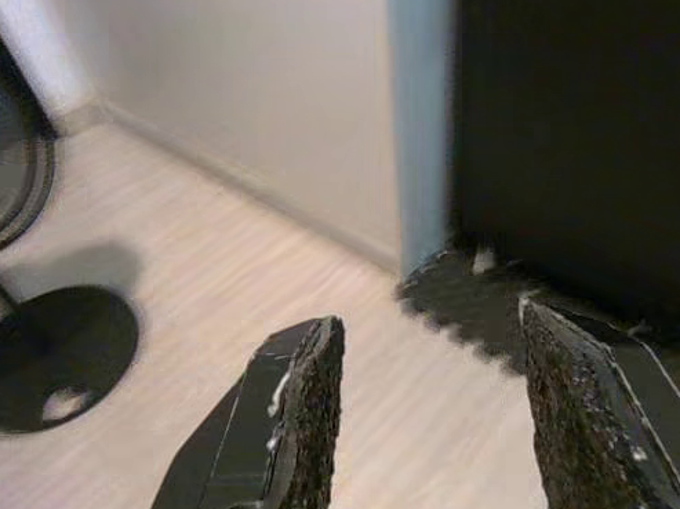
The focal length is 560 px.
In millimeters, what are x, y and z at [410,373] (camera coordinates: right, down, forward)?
(123, 207, 966)

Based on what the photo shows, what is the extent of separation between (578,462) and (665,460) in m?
0.016

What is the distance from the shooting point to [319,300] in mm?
1131

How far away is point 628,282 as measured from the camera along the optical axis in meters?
0.876

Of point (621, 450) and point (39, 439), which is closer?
point (621, 450)

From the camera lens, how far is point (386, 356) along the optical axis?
1000 millimetres

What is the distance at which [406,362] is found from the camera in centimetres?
98.5

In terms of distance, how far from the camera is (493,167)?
931 mm

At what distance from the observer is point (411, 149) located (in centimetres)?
92.6

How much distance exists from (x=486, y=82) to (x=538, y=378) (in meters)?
0.835

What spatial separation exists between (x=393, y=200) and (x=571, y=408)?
920mm

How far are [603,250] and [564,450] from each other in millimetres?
883

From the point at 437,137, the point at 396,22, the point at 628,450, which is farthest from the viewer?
the point at 437,137

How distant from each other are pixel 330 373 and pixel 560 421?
3.8 cm

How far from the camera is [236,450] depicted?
0.224ft

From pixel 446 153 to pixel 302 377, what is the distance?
37.30 inches

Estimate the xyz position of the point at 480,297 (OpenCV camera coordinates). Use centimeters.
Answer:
(25.9, 8.0, 101.8)

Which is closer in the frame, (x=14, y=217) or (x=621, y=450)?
(x=621, y=450)

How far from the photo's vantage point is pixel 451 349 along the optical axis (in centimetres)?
99.3

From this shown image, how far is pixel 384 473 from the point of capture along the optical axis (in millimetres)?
849

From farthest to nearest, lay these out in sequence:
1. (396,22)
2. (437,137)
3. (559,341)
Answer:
(437,137)
(396,22)
(559,341)

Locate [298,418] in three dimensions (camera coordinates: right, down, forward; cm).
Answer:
(-0.5, 2.2, 7.5)

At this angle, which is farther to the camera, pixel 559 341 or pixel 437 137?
pixel 437 137
